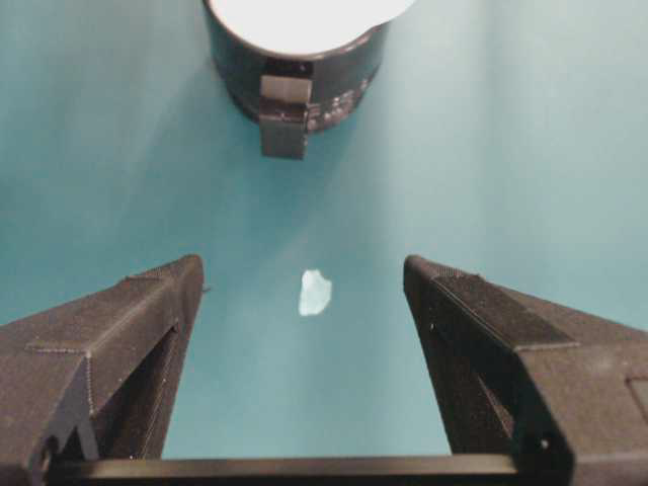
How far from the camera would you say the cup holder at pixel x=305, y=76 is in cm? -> 20.0
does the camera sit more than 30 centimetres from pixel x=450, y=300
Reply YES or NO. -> NO
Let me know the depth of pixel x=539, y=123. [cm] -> 27.3
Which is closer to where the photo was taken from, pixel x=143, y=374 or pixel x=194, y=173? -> pixel x=143, y=374
